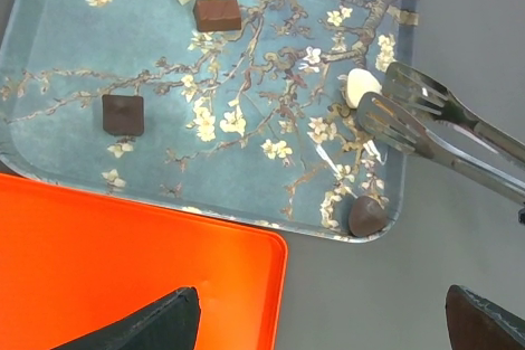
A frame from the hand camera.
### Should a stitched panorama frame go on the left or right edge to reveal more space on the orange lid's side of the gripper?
left

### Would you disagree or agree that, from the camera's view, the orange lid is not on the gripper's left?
disagree

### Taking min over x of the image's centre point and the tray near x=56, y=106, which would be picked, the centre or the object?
the object

